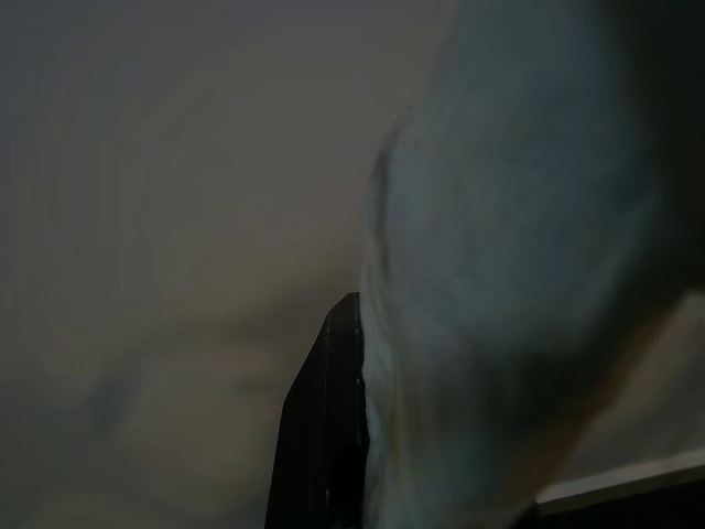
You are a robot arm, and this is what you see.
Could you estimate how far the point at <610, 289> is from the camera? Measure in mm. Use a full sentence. The depth of the point at <610, 289> is 127 mm.
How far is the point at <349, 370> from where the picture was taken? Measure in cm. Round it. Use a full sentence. From the viewpoint of this photo, the point at <349, 370> is 8 cm away.
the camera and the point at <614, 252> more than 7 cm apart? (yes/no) Yes
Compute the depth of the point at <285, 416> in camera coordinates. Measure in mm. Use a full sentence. The point at <285, 416> sits 74 mm from the camera.
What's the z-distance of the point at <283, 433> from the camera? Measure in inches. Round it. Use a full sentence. The point at <283, 433> is at a depth of 3 in.
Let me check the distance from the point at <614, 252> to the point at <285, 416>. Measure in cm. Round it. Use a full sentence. Between the point at <614, 252> and the point at <285, 416>, the distance is 11 cm.
